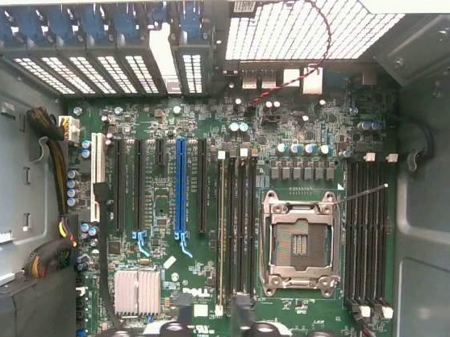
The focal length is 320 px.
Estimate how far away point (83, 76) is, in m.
0.259
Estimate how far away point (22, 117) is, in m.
0.254
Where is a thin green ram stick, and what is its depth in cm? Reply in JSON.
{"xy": [220, 234], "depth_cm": 29.9}
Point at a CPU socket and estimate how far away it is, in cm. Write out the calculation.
Position in the image: (298, 242)
Edge pixels: (299, 287), (300, 201)
Apparent span = sqrt((300 - 299)^2 + (287 - 201)^2) = 86 px
Actual span ≈ 8.3 cm
Distance from the camera = focal length * actual span / apparent span = 320 * 8.3 / 86 = 30.9 cm
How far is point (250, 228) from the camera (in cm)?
31.0
